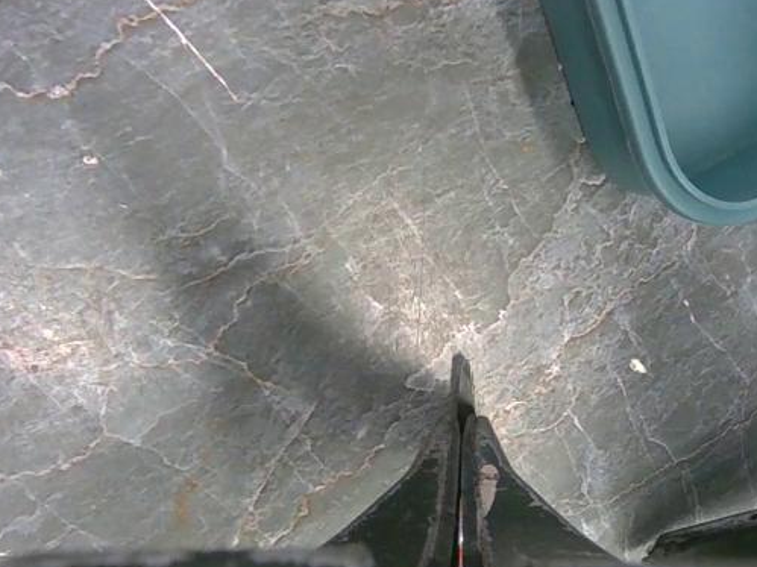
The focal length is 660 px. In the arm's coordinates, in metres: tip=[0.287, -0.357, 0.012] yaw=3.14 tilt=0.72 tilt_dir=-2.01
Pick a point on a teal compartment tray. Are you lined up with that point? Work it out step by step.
Teal compartment tray: at (742, 82)
Where the gripper would land, going straight down: (455, 425)
Error right in the picture ≈ 0.072 m
Error up in the picture ≈ 0.078 m
Picture right, in the arm's axes = (cos(yaw), sin(yaw)) = (cos(3.14), sin(3.14)) = (-1.000, 0.002)
Picture up, in the arm's axes = (-sin(yaw), cos(yaw)) = (-0.002, -1.000)
Move = error right × picture right + error up × picture up = 0.072 × (-1.000, 0.002) + 0.078 × (-0.002, -1.000) = (-0.072, -0.078) m
Target = tip + move = (0.287, -0.357) + (-0.072, -0.078) = (0.215, -0.435) m
Length of the move = √((-0.072)² + (-0.078)²) = 0.106 m
Lined up (within 0.02 m)? 0.106 ≥ 0.02, so no
